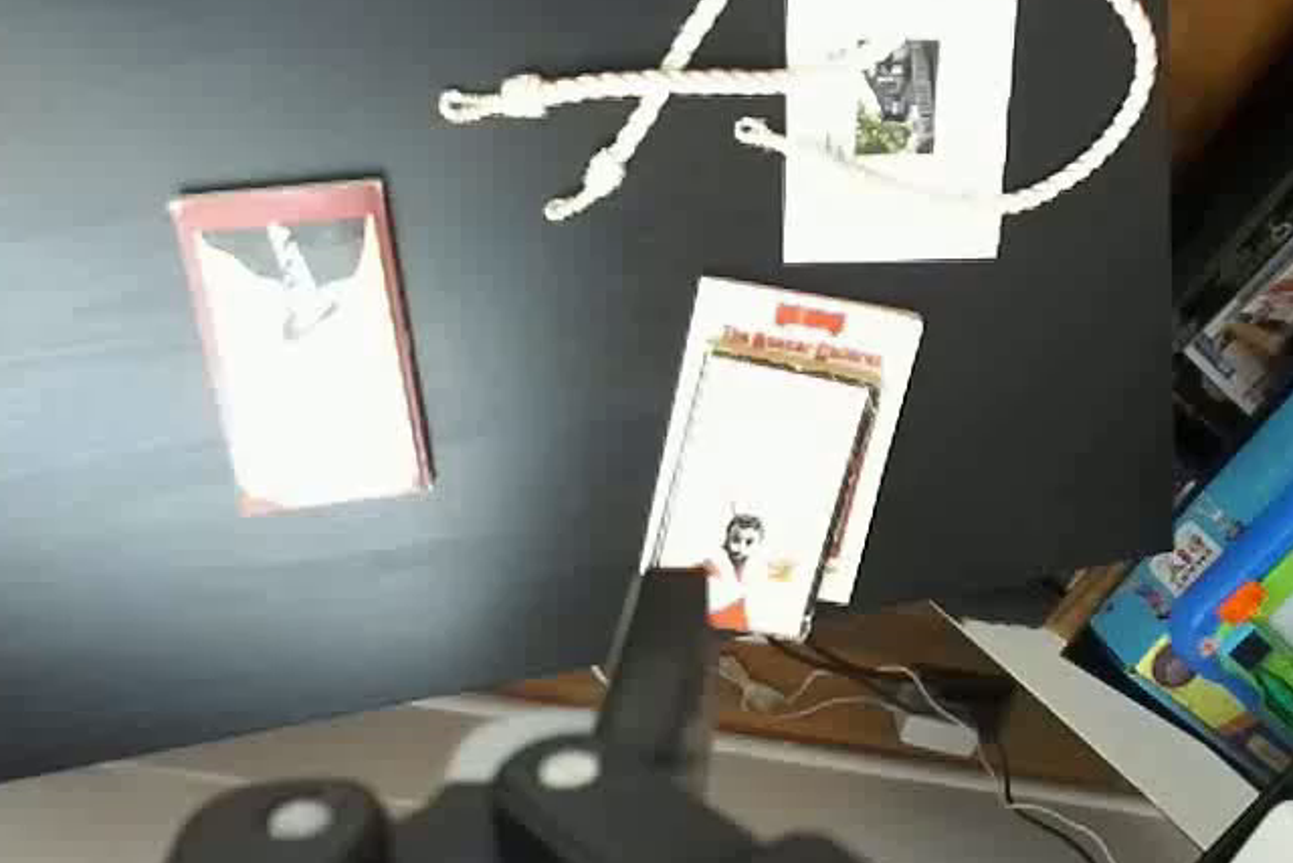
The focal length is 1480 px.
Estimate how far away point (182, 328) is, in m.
0.815
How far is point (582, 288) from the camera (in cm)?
84.8
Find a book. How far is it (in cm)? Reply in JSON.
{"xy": [281, 243], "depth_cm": 80.5}
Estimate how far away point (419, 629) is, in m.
0.915
